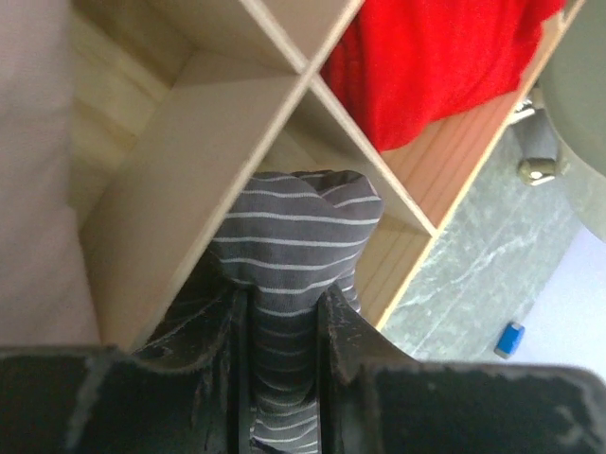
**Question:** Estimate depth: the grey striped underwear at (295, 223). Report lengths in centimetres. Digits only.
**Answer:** 11

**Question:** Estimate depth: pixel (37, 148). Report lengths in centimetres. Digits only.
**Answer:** 7

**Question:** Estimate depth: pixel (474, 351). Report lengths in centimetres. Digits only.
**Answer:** 54

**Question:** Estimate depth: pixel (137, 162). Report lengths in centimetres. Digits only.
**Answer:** 11

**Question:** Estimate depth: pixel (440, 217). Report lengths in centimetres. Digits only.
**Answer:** 18

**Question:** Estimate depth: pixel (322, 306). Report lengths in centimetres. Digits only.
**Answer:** 11

